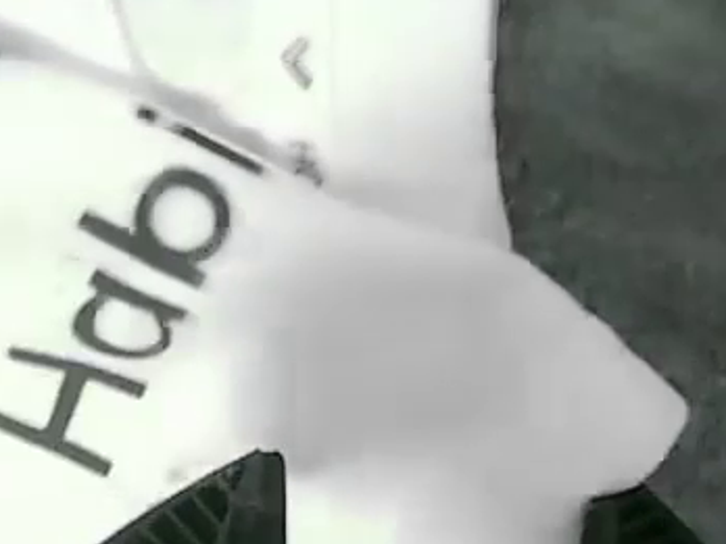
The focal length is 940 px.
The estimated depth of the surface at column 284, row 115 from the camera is 141 millimeters.
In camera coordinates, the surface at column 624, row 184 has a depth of 149 millimeters.
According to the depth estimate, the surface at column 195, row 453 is 140 millimeters from the camera.
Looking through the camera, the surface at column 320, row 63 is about 138 millimeters away.
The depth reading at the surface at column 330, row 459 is 141 millimeters.
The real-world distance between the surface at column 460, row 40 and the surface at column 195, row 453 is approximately 72 millimeters.
